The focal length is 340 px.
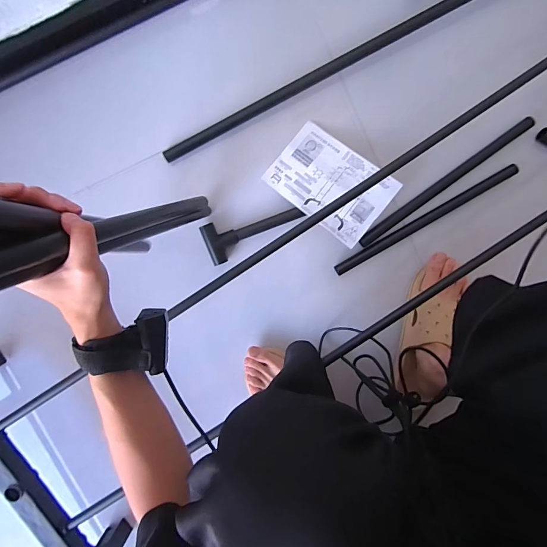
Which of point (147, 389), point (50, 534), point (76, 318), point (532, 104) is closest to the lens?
point (76, 318)

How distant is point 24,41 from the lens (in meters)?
0.584

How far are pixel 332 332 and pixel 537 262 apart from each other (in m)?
0.549

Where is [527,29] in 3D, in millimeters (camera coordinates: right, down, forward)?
(467, -450, 627)

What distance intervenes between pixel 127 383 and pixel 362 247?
45.1cm

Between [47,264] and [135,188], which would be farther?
[135,188]

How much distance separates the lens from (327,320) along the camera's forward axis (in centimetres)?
65.1

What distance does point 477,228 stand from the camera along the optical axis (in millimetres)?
740

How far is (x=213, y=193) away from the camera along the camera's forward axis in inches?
24.70

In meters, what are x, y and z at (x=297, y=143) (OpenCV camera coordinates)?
(0.044, -0.236, 0.618)

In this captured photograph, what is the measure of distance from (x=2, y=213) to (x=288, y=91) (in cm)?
51.6

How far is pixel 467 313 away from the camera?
47.7cm

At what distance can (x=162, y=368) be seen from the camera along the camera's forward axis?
0.381 meters

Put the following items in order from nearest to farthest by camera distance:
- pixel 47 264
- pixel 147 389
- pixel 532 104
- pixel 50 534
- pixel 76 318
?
pixel 47 264, pixel 76 318, pixel 147 389, pixel 50 534, pixel 532 104

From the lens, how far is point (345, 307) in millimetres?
644

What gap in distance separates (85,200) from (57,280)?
375mm

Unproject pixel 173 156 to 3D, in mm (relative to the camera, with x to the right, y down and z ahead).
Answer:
(-178, -209, 608)

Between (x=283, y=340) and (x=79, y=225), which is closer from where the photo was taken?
(x=79, y=225)

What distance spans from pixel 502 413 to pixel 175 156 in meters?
0.604

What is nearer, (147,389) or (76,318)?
(76,318)

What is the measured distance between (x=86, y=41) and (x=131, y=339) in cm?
58.0

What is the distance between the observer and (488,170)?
0.647 meters

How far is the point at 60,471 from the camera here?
0.879 meters
